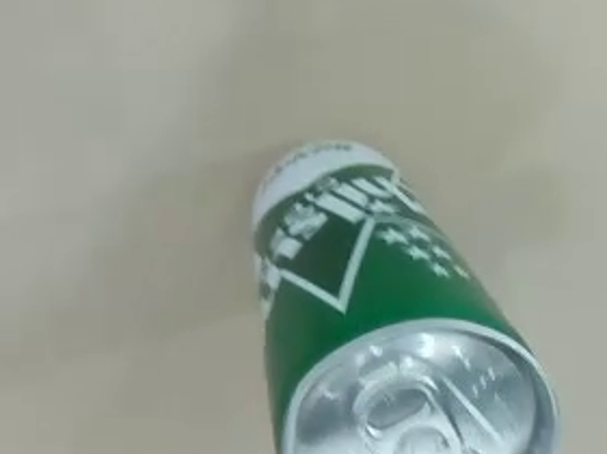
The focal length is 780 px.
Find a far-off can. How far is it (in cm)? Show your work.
Pixel: (411, 398)
Edges: (267, 363), (513, 330)
Span in the image = sqrt((513 - 267)^2 + (363 - 330)^2) = 248 px
Real span: about 4.7 cm
Distance from the camera = focal length * real span / span in the image = 780 * 4.7 / 248 = 14.8 cm
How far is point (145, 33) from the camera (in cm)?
23.3
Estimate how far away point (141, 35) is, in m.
0.232
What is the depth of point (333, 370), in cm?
13.3
